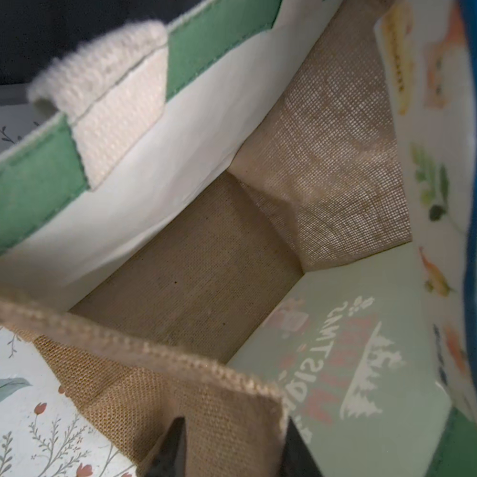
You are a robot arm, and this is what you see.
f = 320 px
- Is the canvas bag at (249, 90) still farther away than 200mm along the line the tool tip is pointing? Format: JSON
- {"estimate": false}
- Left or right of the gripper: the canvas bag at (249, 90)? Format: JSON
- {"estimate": "right"}
